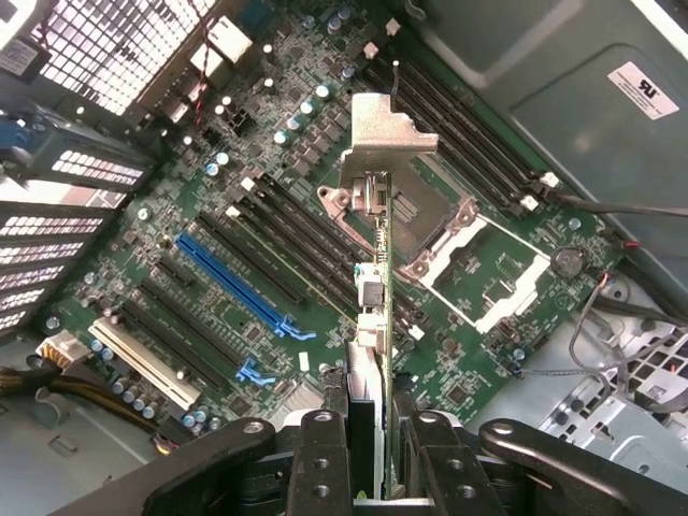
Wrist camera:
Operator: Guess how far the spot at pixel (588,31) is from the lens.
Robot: 0.181 meters.
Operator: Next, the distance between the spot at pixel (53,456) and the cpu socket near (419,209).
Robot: 0.266 meters.
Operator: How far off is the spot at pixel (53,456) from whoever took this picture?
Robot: 0.233 meters.
